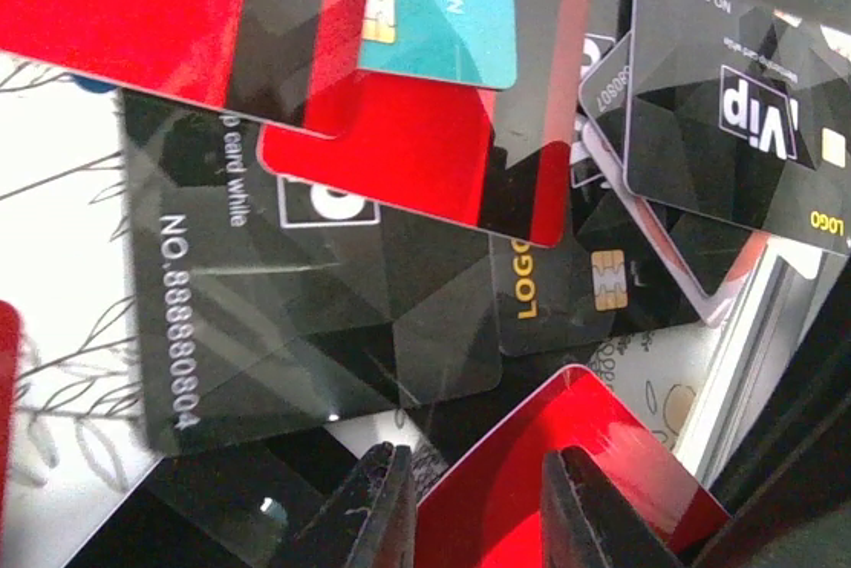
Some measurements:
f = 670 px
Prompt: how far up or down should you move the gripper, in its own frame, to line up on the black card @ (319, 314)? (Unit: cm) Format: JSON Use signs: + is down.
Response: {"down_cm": -2.3}

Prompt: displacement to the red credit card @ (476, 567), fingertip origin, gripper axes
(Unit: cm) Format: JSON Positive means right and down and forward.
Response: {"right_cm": -0.1, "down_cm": 1.5, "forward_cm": -0.2}

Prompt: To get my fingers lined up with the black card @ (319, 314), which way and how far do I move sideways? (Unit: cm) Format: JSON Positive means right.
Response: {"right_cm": -2.3}

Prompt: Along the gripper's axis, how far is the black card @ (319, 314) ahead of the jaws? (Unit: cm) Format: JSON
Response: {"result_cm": 0.8}

